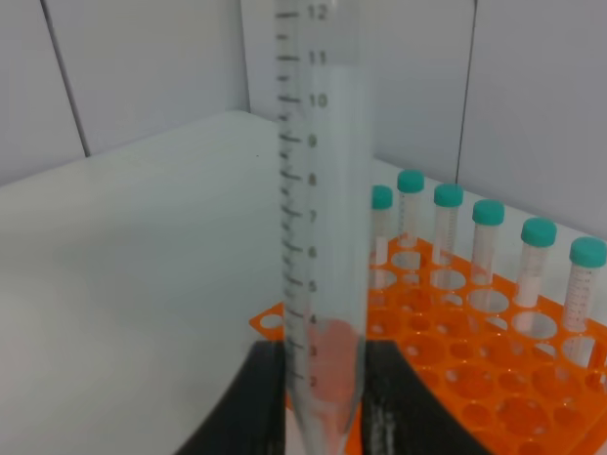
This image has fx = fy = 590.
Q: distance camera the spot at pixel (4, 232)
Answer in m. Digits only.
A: 0.678
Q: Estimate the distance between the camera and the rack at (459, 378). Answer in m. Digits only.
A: 0.427
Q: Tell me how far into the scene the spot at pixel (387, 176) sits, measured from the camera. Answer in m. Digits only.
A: 0.782
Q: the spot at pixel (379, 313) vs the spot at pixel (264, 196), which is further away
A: spot at pixel (264, 196)
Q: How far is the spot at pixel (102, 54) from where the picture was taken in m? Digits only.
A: 0.820
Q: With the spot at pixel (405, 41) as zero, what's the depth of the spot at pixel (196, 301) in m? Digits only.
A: -0.166
